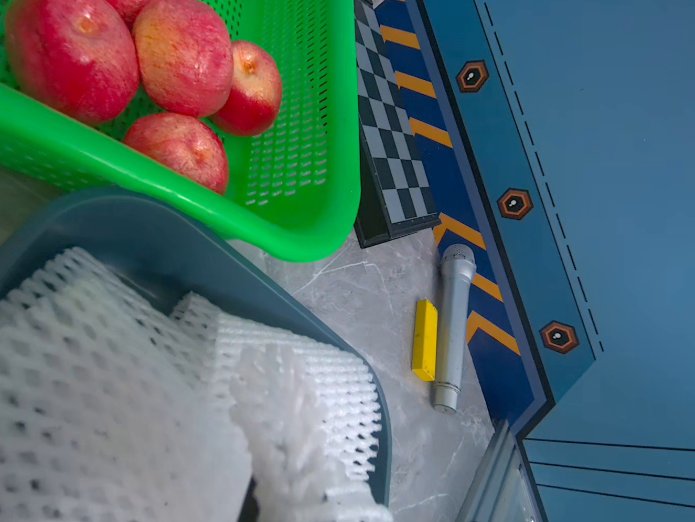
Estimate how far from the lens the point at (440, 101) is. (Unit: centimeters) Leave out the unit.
61.4
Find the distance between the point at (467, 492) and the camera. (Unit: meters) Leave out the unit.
0.476
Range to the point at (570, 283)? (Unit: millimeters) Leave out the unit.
576
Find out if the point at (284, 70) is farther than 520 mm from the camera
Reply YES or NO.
NO
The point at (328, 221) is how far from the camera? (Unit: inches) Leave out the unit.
8.1
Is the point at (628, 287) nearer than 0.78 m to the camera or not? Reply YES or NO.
YES
